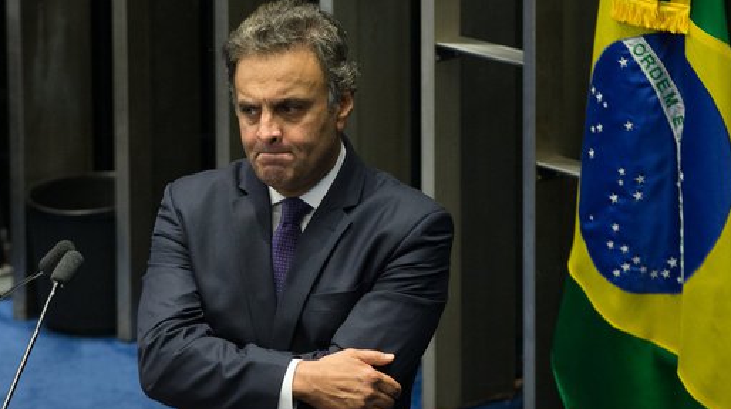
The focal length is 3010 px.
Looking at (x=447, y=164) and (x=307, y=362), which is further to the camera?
(x=447, y=164)

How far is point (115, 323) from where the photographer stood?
1156 cm

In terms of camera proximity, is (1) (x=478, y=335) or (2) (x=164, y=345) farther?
(1) (x=478, y=335)

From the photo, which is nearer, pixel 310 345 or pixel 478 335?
pixel 310 345

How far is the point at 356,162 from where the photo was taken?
582 centimetres

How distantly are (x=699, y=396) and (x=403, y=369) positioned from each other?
142 centimetres

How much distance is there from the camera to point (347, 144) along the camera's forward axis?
5897mm

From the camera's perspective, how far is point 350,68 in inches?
223

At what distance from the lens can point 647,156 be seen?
706 centimetres

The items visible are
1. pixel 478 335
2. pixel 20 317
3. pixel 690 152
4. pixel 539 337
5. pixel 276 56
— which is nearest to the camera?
pixel 276 56

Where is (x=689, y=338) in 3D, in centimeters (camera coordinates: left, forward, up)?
(-73, 683, -31)

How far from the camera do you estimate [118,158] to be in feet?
36.9

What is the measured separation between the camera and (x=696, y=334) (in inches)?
267

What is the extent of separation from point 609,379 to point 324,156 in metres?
2.08

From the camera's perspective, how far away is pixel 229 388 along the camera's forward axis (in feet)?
17.9

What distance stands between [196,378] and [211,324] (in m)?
0.27

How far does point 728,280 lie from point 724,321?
100mm

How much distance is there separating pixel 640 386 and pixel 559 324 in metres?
0.49

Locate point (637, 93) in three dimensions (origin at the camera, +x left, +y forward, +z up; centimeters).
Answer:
(-64, 708, 26)

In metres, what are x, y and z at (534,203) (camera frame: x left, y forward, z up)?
(-0.45, 8.06, 0.00)

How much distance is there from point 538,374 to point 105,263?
3698mm

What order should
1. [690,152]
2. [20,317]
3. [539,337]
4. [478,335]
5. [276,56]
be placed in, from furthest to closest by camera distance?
[20,317], [478,335], [539,337], [690,152], [276,56]

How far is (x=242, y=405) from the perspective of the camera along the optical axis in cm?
544
